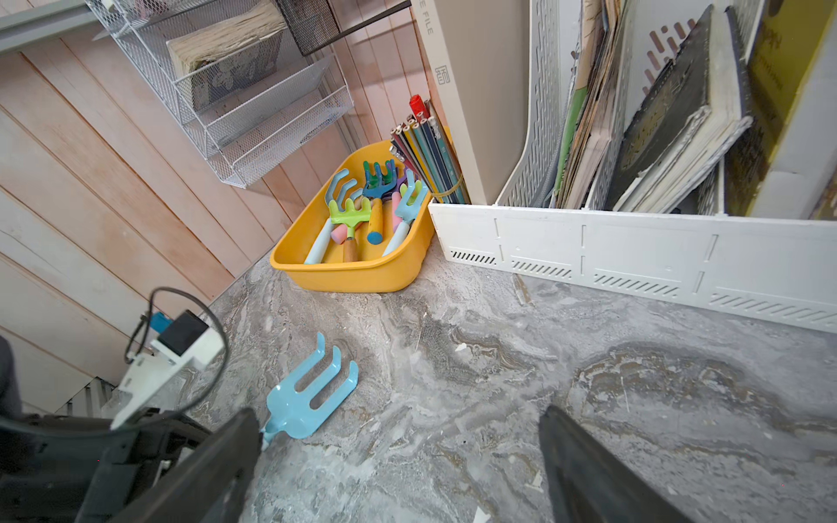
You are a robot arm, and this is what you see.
Prompt: To center the upright beige file box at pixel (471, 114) on the gripper's axis, what sideways and vertical motion is required? Use mm.
Response: Move the gripper 63 mm to the right and 78 mm up.

Prompt: left/right distance from the fingertips to the white slotted file organizer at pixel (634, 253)
Use mm.
Response: Should be 201 mm to the right.

Prompt: How far ahead of your fingertips is the upright beige file box, counting only the way the gripper faces? Use mm.
Response: Still 238 mm.

